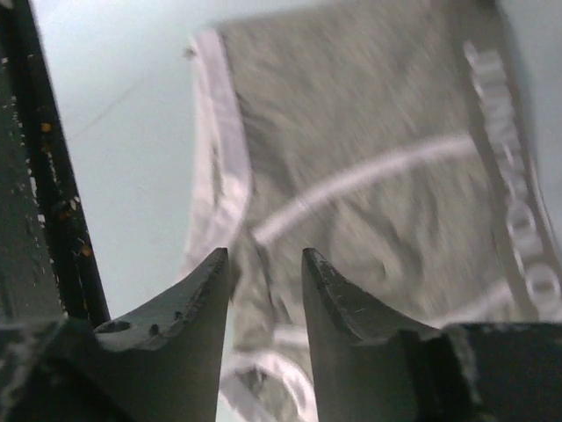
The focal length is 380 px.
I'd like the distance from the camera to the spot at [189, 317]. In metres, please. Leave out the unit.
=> 0.080
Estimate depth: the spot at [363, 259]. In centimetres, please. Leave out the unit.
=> 24.3
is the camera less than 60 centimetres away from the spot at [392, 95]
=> Yes
